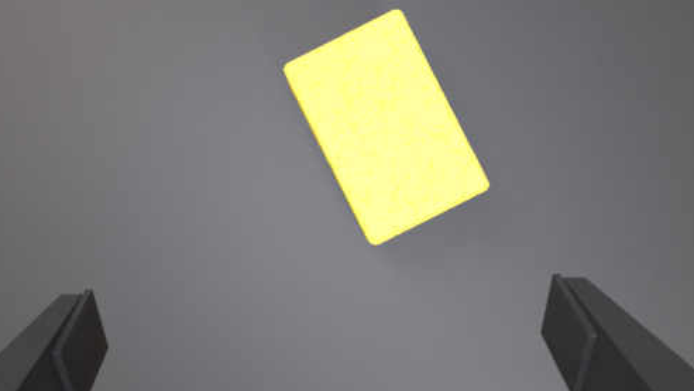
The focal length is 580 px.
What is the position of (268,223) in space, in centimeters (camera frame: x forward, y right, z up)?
(28.1, -3.8, -1.4)

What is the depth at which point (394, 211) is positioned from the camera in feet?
0.810

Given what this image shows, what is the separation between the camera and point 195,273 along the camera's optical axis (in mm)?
280

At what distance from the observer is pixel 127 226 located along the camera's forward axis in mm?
280

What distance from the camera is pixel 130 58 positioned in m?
0.283

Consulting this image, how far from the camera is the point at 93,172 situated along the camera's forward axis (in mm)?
280

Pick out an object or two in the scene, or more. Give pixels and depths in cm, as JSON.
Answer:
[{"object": "sponge", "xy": [385, 127], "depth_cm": 24.8}]

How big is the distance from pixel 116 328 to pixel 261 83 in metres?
0.138

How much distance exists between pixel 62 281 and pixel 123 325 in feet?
0.120

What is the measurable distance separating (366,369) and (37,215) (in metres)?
0.177

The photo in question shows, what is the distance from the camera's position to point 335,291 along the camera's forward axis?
28.1 centimetres

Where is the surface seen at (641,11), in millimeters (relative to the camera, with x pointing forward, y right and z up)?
(290, 141, 88)

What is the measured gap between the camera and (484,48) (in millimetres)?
287

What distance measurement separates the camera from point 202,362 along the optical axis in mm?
278
